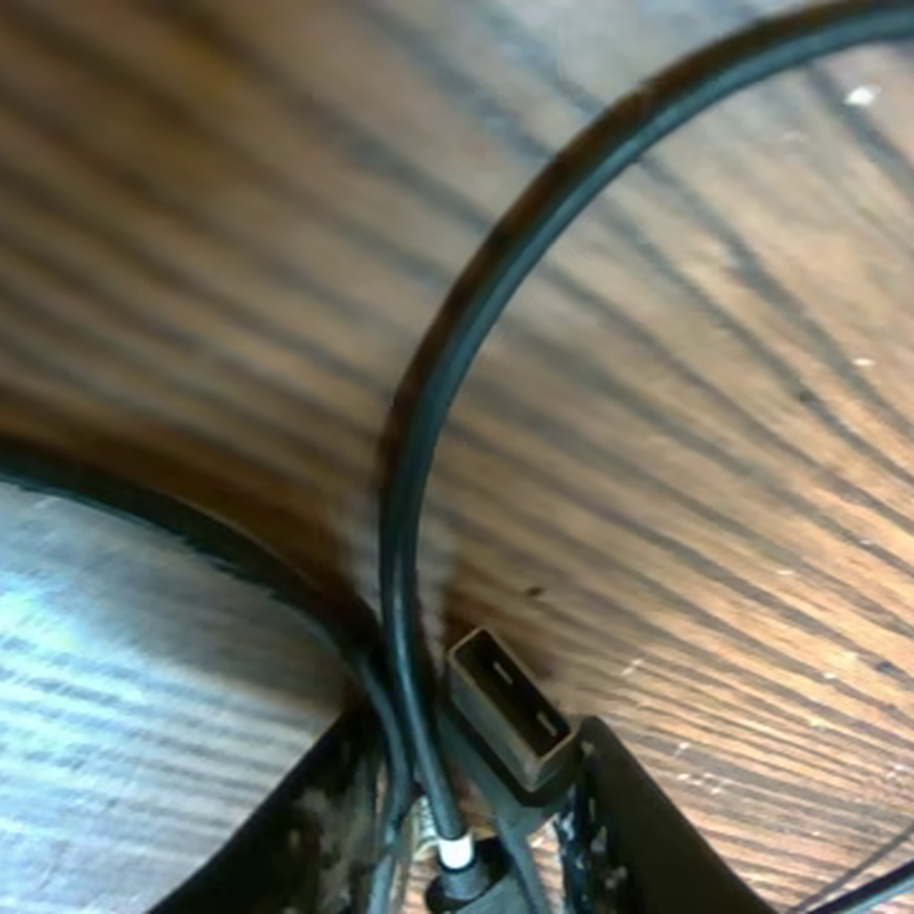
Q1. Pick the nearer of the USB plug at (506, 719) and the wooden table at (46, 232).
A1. The wooden table

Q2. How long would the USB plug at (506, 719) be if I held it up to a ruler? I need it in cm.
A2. About 1.5 centimeters

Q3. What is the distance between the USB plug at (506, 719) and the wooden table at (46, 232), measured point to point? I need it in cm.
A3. About 5.8 centimeters

